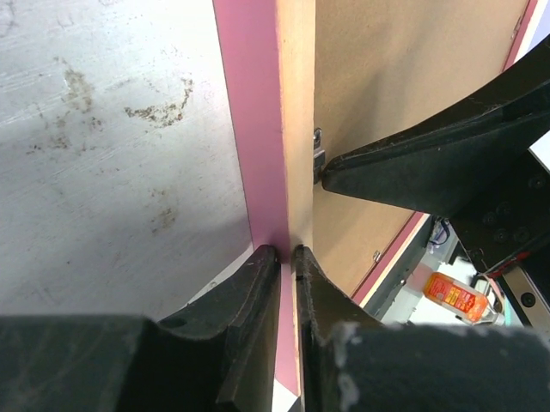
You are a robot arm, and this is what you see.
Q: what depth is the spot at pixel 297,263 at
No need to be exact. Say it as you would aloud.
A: twelve centimetres
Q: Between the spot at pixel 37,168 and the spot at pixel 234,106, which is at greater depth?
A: the spot at pixel 234,106
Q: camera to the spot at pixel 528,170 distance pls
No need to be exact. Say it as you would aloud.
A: sixteen centimetres
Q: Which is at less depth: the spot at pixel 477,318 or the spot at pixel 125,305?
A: the spot at pixel 125,305
